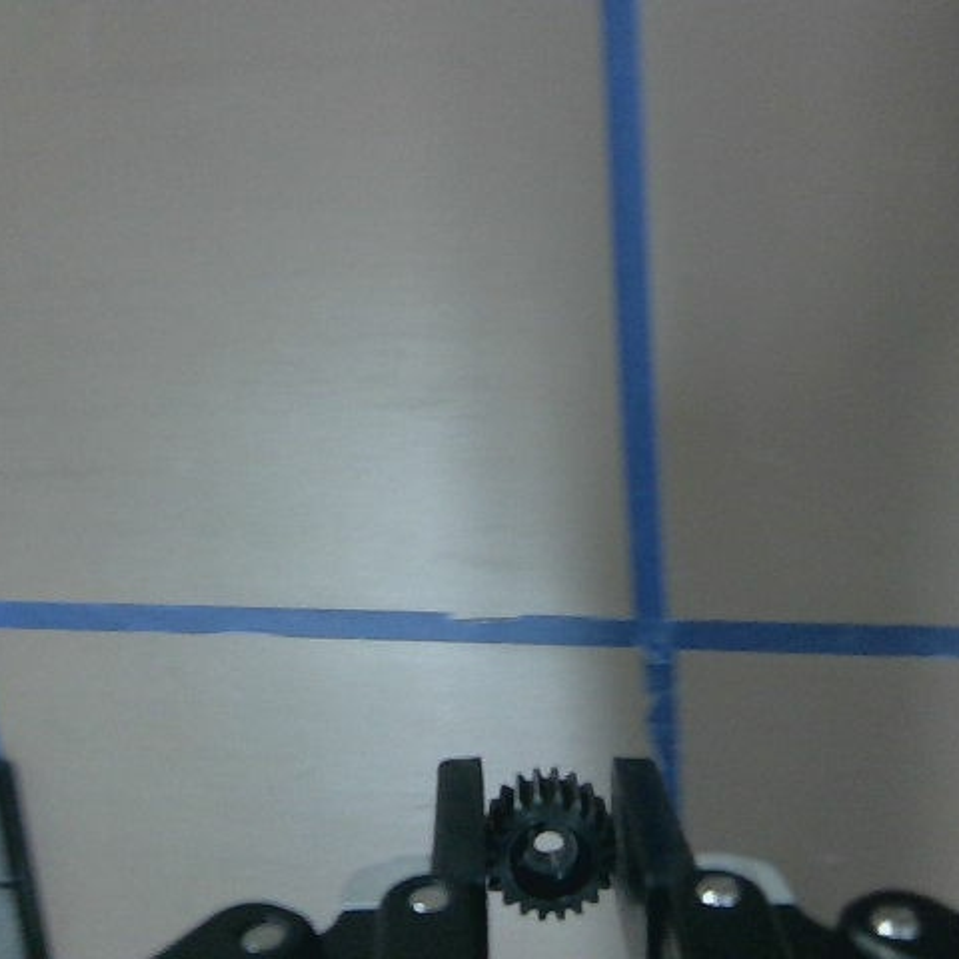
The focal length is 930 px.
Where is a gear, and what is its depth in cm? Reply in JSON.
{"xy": [552, 840], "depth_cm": 13.9}
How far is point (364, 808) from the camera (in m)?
0.317
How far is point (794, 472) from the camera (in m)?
0.268
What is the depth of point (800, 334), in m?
0.260
